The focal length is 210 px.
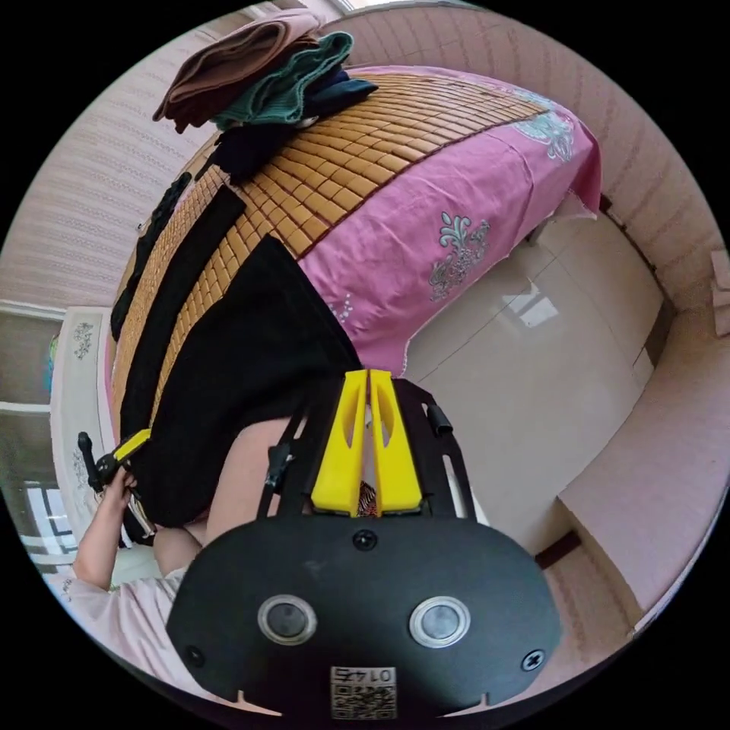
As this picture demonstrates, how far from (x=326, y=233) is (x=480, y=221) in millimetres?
168

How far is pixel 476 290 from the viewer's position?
23.76 inches

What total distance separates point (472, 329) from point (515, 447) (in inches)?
15.69

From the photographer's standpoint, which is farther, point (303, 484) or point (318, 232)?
point (318, 232)

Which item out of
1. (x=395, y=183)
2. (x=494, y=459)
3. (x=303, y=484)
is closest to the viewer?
(x=303, y=484)

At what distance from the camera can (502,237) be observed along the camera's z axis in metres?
0.240

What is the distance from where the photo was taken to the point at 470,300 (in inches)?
23.92

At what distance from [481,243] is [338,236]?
18.0 cm

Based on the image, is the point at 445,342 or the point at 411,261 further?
the point at 445,342

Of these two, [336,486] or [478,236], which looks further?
[478,236]

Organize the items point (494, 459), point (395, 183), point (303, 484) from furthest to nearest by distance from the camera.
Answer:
point (494, 459), point (395, 183), point (303, 484)

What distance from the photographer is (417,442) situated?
0.074m

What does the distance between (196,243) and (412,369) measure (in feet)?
2.202

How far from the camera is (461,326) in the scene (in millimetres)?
617

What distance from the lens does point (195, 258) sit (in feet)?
0.990

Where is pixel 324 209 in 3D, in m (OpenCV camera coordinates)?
(-0.049, -0.186, 0.200)

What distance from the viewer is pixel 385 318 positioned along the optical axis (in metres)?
0.226

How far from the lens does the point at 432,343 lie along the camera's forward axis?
64.6cm

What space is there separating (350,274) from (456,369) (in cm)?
52.4

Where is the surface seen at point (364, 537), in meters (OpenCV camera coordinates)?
(-0.001, 0.043, 0.046)

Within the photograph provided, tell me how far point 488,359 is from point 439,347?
15.7 centimetres

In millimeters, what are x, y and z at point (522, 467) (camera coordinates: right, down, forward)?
(500, 307, 534)

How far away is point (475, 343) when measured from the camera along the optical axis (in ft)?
1.972
